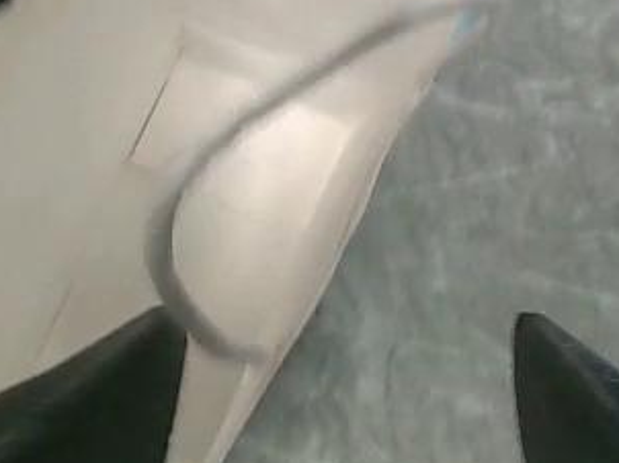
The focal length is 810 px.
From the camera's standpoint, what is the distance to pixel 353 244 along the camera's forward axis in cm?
45.2

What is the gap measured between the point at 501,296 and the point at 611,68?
14.9 cm

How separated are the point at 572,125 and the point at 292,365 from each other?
8.17 inches

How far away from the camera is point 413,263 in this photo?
0.443m

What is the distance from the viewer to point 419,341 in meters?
0.431

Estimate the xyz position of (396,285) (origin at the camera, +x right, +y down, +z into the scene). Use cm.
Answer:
(4.9, 3.0, 44.1)

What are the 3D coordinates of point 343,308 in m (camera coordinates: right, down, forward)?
(0.019, 0.042, 0.444)

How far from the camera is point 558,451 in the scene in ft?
0.360

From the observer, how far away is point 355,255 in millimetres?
450

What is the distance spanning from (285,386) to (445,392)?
0.086m

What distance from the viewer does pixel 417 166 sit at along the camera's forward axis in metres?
0.457

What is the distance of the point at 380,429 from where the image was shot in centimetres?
42.2

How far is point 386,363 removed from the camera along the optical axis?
431 mm

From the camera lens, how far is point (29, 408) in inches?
3.89

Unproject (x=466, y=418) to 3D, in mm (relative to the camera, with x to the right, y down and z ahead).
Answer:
(82, 98, 415)
